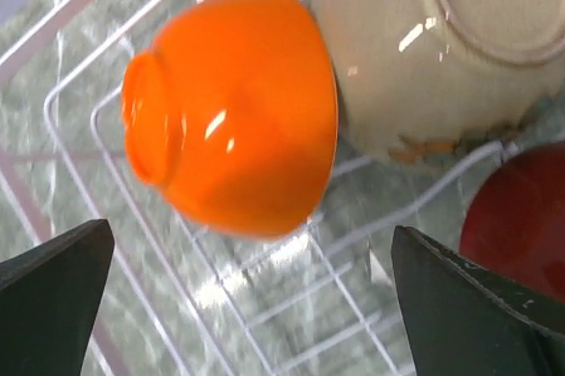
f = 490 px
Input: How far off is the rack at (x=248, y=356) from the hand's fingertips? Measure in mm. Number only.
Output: 180
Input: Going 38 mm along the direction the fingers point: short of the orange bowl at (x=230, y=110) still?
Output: yes
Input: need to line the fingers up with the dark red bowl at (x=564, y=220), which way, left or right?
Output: right
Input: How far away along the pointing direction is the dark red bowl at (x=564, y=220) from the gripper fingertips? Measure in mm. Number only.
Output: 12
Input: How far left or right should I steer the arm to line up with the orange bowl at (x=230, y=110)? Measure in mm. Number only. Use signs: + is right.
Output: -9
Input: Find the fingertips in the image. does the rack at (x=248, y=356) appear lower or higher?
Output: lower
